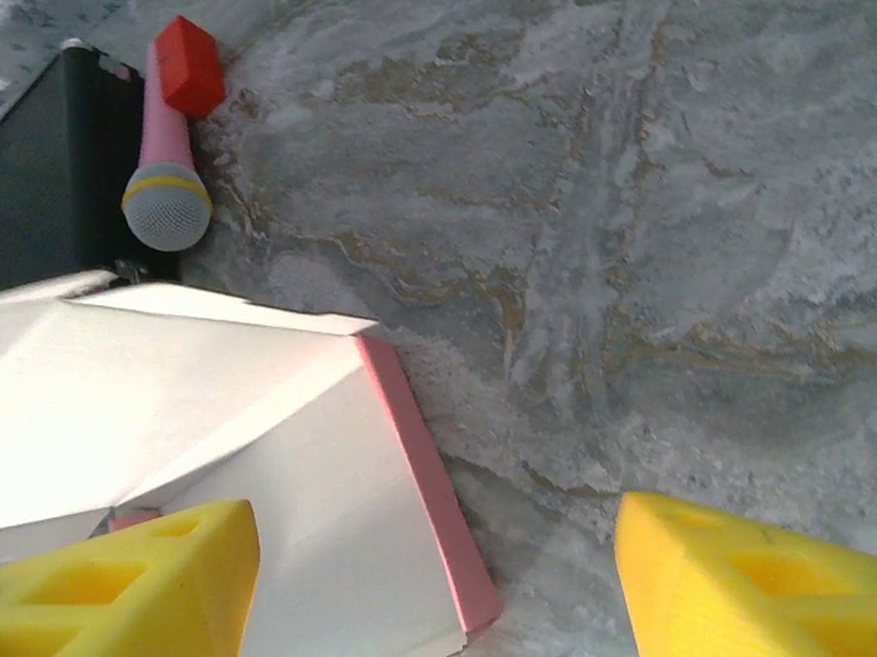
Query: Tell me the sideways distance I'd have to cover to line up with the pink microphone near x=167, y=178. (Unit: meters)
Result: Left 0.160 meters.
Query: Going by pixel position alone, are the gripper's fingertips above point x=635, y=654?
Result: Yes.
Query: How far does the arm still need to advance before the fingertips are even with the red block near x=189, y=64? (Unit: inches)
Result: Approx. 13.4 inches.
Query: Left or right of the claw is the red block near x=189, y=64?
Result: Left.
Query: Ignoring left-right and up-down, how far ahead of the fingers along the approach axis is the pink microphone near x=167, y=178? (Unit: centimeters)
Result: Approx. 27.7 centimeters.
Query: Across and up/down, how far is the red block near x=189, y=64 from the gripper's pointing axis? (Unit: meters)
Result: Left 0.161 meters; up 0.059 meters.
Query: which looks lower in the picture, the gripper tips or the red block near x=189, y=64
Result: The gripper tips.
